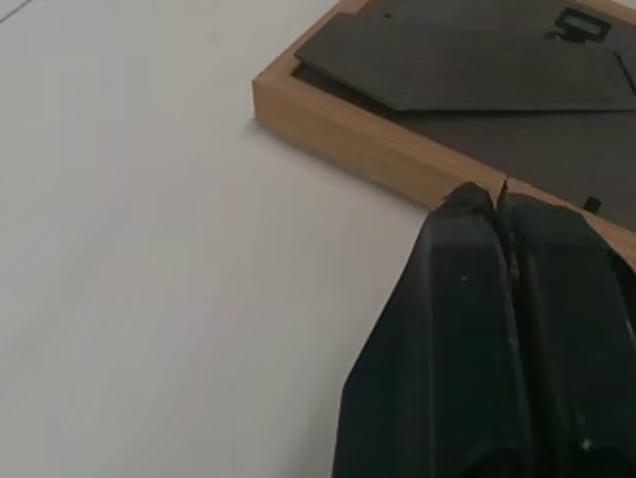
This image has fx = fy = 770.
What's the difference between how far point (82, 217) is and how far point (578, 378) is from the camera (inches)?
=> About 7.4 in.
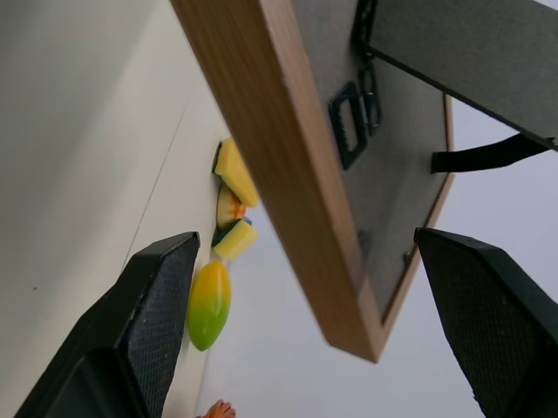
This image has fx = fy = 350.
What's the difference between how far point (442, 189) is and how far point (445, 246) is from the camera (inches)?
=> About 5.1 in.
